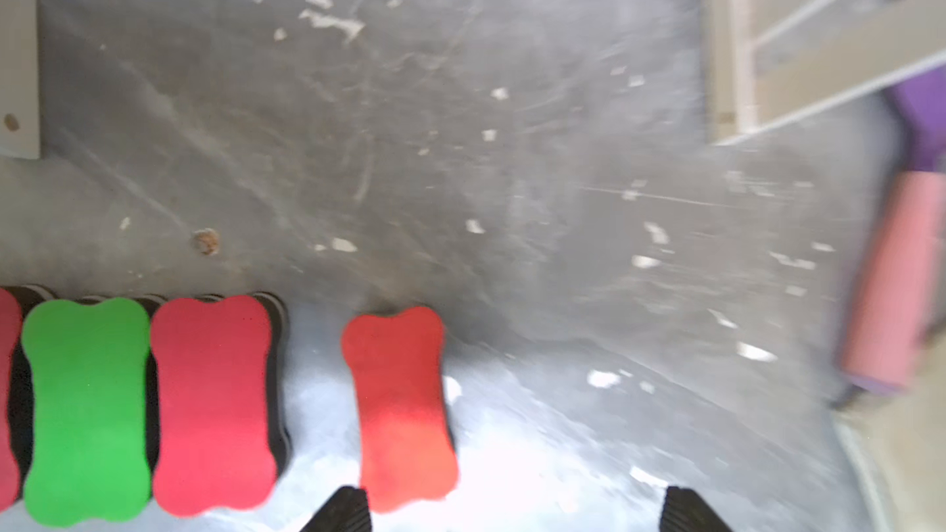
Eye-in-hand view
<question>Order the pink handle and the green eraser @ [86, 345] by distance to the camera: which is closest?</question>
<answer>green eraser</answer>
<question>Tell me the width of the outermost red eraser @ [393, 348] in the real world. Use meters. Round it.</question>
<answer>0.03</answer>
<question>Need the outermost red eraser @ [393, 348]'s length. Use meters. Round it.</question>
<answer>0.07</answer>
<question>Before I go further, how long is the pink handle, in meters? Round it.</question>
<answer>0.11</answer>
